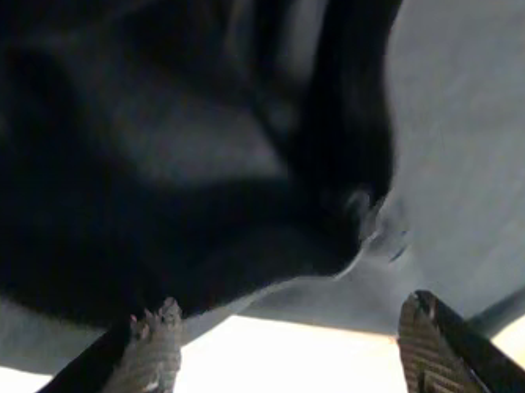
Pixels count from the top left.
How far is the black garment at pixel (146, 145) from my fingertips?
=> About 64 mm.
